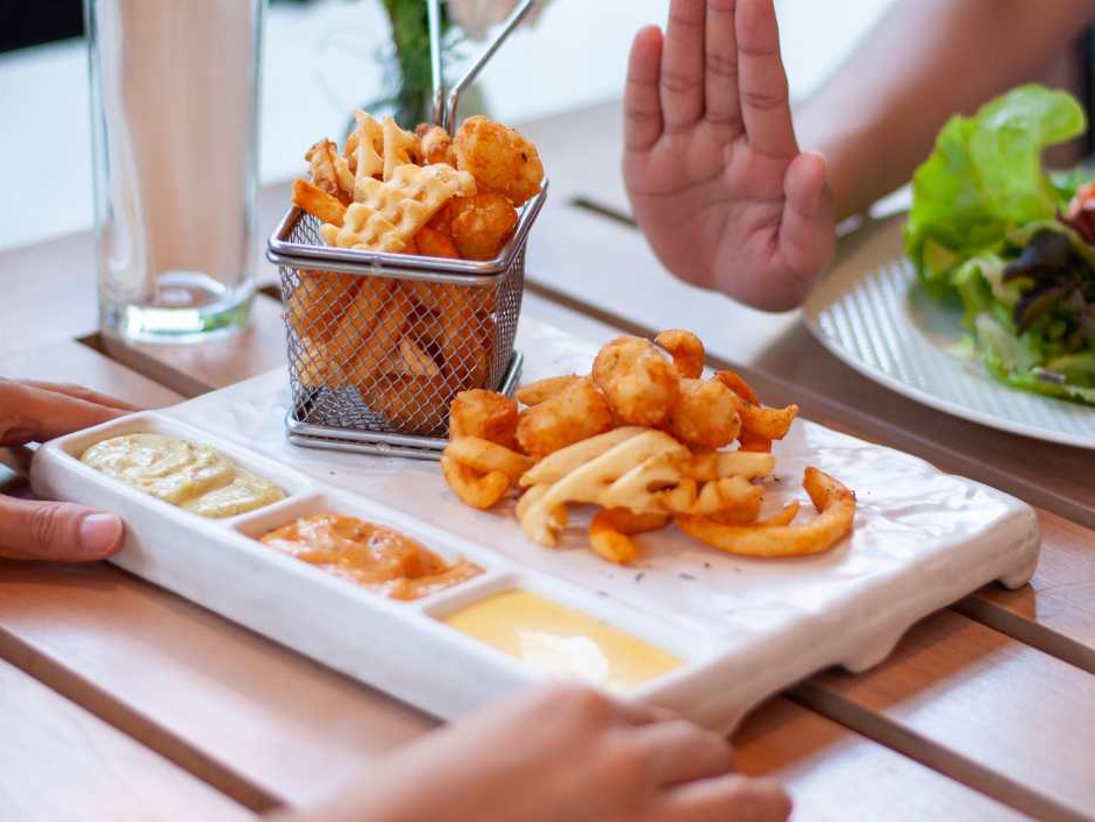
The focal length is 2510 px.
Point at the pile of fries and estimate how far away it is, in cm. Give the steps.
Position in the image: (640, 456)
Edge pixels: (449, 429), (850, 490)
Size in pixels = √((850 - 449)² + (490 - 429)²) = 406 px
True size ≈ 15.4 cm
Depth = focal length × true size / size in pixels = 2510 × 15.4 / 406 = 95.2 cm
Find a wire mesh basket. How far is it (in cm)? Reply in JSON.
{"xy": [400, 305], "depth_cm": 101.1}
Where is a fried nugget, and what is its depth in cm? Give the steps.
Position in the image: (564, 418)
Edge pixels: (518, 439), (608, 402)
Size in pixels = √((608 - 518)² + (439 - 402)²) = 97 px
True size ≈ 3.7 cm
Depth = focal length × true size / size in pixels = 2510 × 3.7 / 97 = 95.7 cm
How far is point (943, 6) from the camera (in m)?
1.498
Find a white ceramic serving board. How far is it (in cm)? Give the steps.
Position in the image: (647, 597)
Edge pixels: (40, 493), (1017, 583)
Size in pixels = √((1017 - 40)² + (583 - 493)²) = 981 px
True size ≈ 36.6 cm
Depth = focal length × true size / size in pixels = 2510 × 36.6 / 981 = 93.6 cm
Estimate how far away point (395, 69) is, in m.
1.340
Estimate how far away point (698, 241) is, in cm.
124.7
